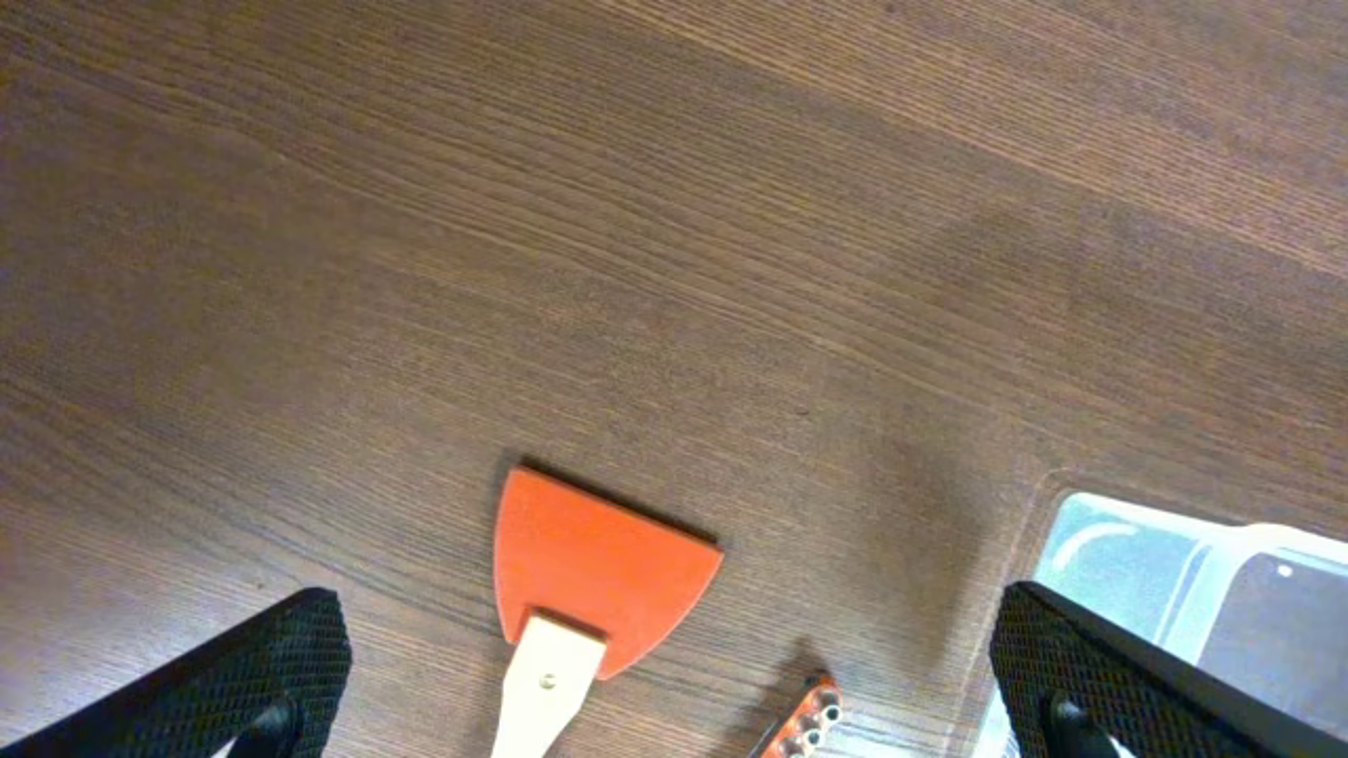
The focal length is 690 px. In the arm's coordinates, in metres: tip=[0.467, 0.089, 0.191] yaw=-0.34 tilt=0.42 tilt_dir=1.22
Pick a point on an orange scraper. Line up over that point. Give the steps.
Orange scraper: pixel (605, 575)
Where the gripper would land: (670, 442)
Offset right in the picture: about -0.027 m
Offset up in the picture: about -0.057 m
Picture right, in the arm's axes = (cos(yaw), sin(yaw)) = (cos(-0.34), sin(-0.34)) = (0.943, -0.333)
Picture up, in the arm's axes = (-sin(yaw), cos(yaw)) = (0.333, 0.943)
Move = offset right * picture right + offset up * picture up = -0.027 * (0.943, -0.333) + (-0.057) * (0.333, 0.943) = (-0.044, -0.045) m
New position = tip + move = (0.467, 0.089) + (-0.044, -0.045) = (0.423, 0.044) m
Distance to move = sqrt((-0.044)^2 + (-0.045)^2) = 0.063 m
Lined up to begin with (within 0.02 m)? 0.063 >= 0.02, so no
